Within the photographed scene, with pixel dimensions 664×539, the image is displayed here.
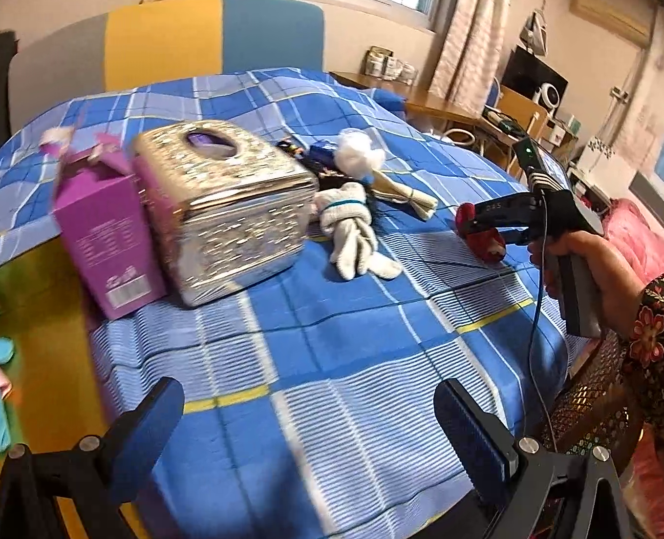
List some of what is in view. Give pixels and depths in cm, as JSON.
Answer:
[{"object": "purple carton", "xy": [105, 238], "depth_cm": 16.0}, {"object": "embossed silver tissue box", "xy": [232, 208], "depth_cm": 19.0}, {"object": "knotted white sock", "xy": [354, 228], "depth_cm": 30.1}]

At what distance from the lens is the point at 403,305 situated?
0.922ft

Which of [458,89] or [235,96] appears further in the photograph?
[458,89]

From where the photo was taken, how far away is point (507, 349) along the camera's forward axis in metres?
0.267

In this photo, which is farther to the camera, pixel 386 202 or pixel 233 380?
pixel 386 202

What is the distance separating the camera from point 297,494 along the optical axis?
0.145 metres

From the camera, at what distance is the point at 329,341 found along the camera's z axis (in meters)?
0.234

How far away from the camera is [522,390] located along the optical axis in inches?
9.24

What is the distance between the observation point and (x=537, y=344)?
0.282 meters

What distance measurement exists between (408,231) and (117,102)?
0.698m

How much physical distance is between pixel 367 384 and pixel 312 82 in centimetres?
77.2

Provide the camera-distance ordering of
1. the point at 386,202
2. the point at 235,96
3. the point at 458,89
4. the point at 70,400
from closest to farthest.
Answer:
the point at 70,400 → the point at 386,202 → the point at 235,96 → the point at 458,89

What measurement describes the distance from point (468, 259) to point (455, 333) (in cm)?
13.4

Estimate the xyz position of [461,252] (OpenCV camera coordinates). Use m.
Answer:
(0.172, -0.024, 0.373)

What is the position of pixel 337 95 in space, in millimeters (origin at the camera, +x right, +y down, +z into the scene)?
(21, -435, 663)

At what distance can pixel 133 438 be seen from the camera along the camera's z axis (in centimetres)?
6.1

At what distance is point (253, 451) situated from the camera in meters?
0.159

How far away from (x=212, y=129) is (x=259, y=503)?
30.8 cm
